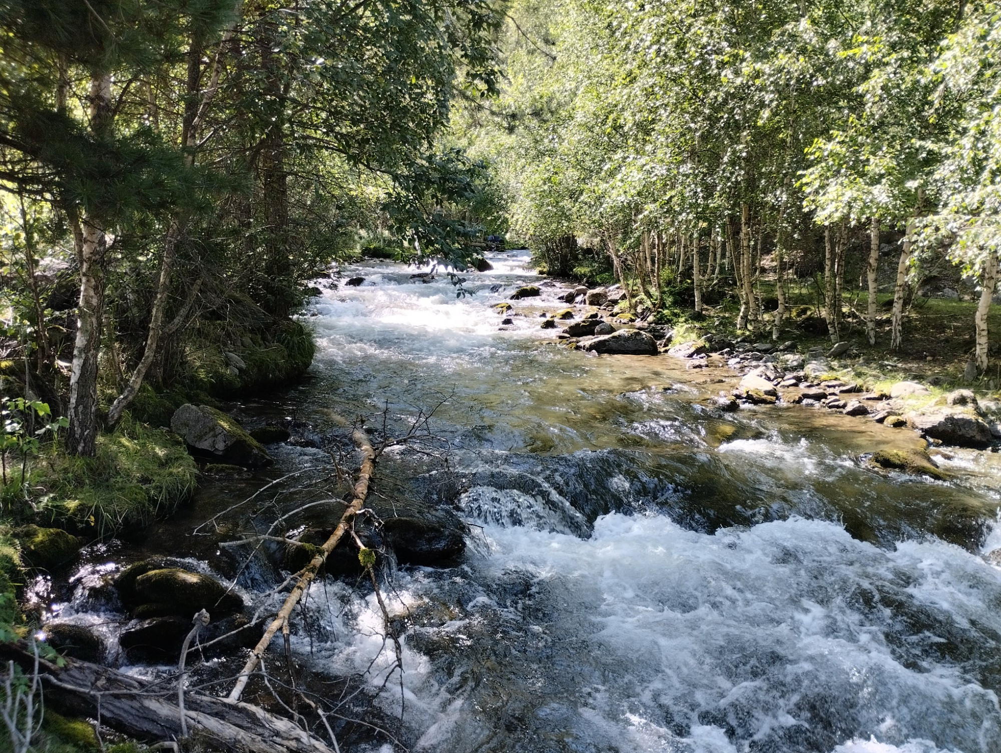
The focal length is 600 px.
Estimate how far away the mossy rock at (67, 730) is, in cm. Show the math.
Endpoints: (43, 718), (99, 745)
Actual size: about 31.6 cm
Size in pixels = sqrt((99 - 43)^2 + (745 - 718)^2) = 62 px
Distance = focal length * actual size / size in pixels = 600 * 31.6 / 62 = 305.8 cm
